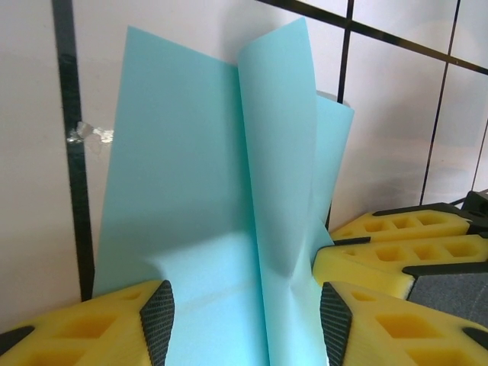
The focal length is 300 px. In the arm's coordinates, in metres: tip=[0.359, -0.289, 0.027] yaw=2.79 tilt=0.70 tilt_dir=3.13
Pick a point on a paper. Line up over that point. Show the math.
Paper: at (180, 210)
Going straight down, the gripper lands at: (218, 273)
Error right in the image ~ -0.013 m
Error up in the image ~ 0.027 m
Image right, in the arm's axes = (cos(yaw), sin(yaw)) = (cos(2.79), sin(2.79)) = (-0.939, 0.344)
Image up, in the arm's axes = (-sin(yaw), cos(yaw)) = (-0.344, -0.939)
Move = error right * image right + error up * image up = -0.013 * (-0.939, 0.344) + 0.027 * (-0.344, -0.939) = (0.003, -0.030) m
New position = tip + move = (0.359, -0.289) + (0.003, -0.030) = (0.362, -0.319) m
Distance to move = sqrt(0.003**2 + (-0.030)**2) = 0.030 m
Lined up already (within 0.02 m)? 0.030 >= 0.02, so no
